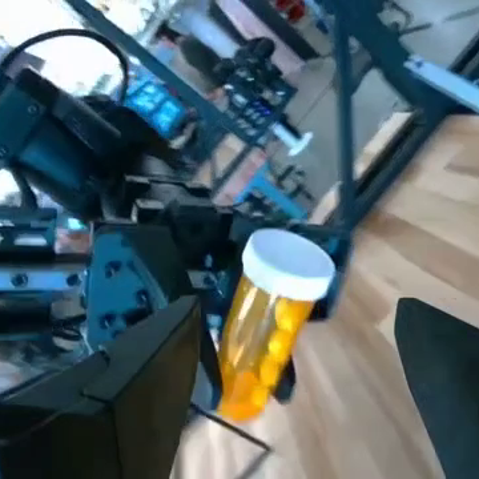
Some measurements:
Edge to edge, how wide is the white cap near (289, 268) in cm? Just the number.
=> 2.9
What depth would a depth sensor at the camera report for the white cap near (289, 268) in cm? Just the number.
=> 13.3
